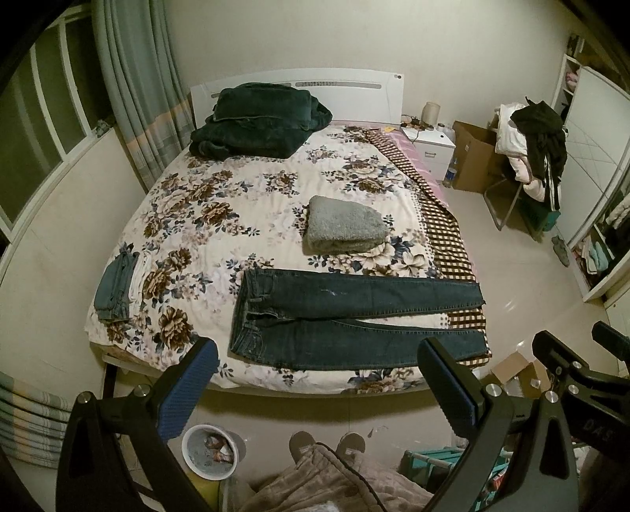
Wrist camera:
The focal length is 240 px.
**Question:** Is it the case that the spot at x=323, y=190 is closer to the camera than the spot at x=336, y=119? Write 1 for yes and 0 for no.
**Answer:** 1

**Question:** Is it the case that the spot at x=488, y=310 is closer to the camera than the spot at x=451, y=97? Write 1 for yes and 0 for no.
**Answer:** 1

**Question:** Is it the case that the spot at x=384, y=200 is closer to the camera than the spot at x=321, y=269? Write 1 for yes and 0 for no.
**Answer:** 0

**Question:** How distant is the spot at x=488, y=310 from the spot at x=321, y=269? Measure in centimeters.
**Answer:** ~123 cm

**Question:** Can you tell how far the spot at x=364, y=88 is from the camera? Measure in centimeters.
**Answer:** ~153 cm

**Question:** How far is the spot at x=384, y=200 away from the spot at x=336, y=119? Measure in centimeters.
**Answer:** ~115 cm

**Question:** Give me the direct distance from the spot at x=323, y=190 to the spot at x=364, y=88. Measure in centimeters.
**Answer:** ~118 cm

